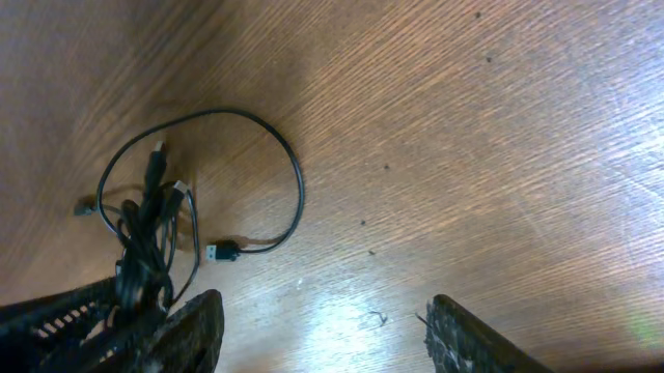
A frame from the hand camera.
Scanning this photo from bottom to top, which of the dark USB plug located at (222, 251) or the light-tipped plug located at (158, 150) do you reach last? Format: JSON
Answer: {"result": "the light-tipped plug"}
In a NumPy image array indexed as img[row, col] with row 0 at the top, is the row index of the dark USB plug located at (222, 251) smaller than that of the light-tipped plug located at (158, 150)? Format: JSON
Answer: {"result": "no"}
